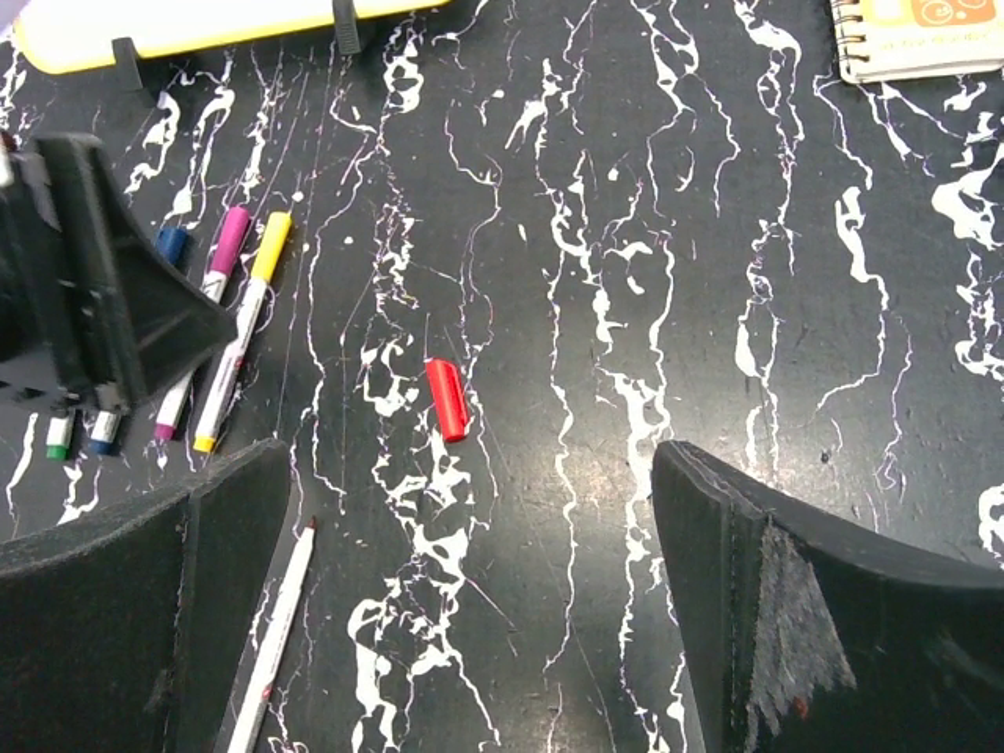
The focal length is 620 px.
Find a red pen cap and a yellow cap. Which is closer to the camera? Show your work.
Red pen cap: pixel (444, 375), depth ≈ 31.4 cm
Yellow cap: pixel (280, 220), depth ≈ 35.9 cm
Depths: 31.4 < 35.9
Closer to the camera: red pen cap
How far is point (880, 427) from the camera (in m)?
0.28
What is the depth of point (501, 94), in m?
0.37
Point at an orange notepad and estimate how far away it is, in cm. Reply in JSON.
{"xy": [890, 40], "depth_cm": 32.0}
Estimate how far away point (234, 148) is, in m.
0.39
